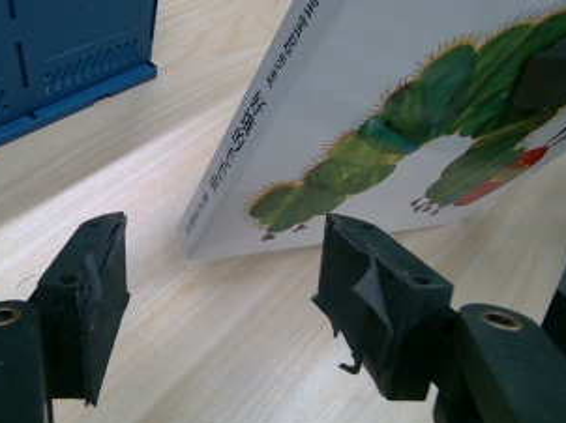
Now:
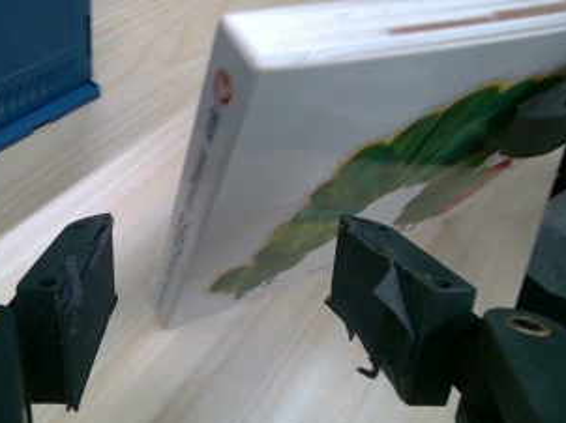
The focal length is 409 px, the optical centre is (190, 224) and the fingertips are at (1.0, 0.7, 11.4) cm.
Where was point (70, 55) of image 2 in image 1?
[134, 34]
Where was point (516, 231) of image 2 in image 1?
[554, 236]
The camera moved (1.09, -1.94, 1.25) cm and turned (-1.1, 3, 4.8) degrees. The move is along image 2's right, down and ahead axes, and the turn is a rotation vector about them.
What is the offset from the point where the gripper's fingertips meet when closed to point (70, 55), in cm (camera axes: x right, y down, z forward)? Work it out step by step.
Same point in image 1: (134, 34)
Lens distortion: small
Without the rotation = (134, 34) rotated by (1.1, -3, -4.8) degrees = (95, 29)
Shift in y = 29 − 55 = -26 px
Pixels from centre = 29 − 224 = -195 px
Depth = (focal length × move down − pixels from centre × move ahead) ÷ shift = (409 × (-1.94) − (-195) × 1.25) ÷ (-26) = (-793.46 − (-243.75)) ÷ (-26) = -549.71 ÷ (-26) = 21.1 cm
Right of the camera = (x − centre x) × depth ÷ focal length = (70 − 190) × 21.1 ÷ 409 = -6.2 cm
Down from the camera = (y − centre y) × depth ÷ focal length = (55 − 224) × 21.1 ÷ 409 = -8.7 cm
From the fingertips = (right, down, depth) − fingertips = (-6.2, -8.7, 21.1) − (1.0, 0.7, 11.4) = (-7.2, -9.4, 9.7) cm
Is that point where the fingertips would close? no
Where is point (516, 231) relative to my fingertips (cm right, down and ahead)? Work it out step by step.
Same point in image 1: (554, 236)
Lens distortion: small
Without the rotation = (554, 236) rotated by (1.1, -3, -4.8) degrees = (517, 199)
Shift in y = 199 − 231 = -32 px
Pixels from centre = 199 − 224 = -25 px
Depth = (focal length × move down − pixels from centre × move ahead) ÷ shift = (409 × (-1.94) − (-25) × 1.25) ÷ (-32) = (-793.46 − (-31.25)) ÷ (-32) = -762.21 ÷ (-32) = 23.8 cm
Right of the camera ≈ 19.2 cm
Down from the camera ≈ 0.4 cm
From the fingertips = (right, down, depth) − fingertips = (19.2, 0.4, 23.8) − (1.0, 0.7, 11.4) = (18.2, -0.3, 12.4) cm
Is that point where the fingertips would close? no
